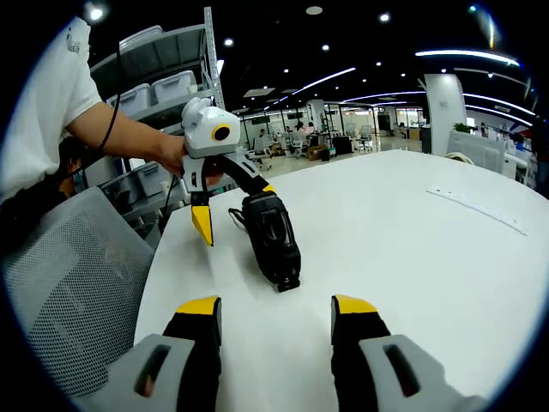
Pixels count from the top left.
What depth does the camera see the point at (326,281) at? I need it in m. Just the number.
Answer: 0.179
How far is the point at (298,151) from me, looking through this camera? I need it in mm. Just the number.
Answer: 5029
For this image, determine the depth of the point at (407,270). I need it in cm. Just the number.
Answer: 15.6
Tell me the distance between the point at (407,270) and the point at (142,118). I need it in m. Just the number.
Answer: 1.207
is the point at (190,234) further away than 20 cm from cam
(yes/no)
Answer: yes
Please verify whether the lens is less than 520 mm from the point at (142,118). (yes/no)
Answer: no
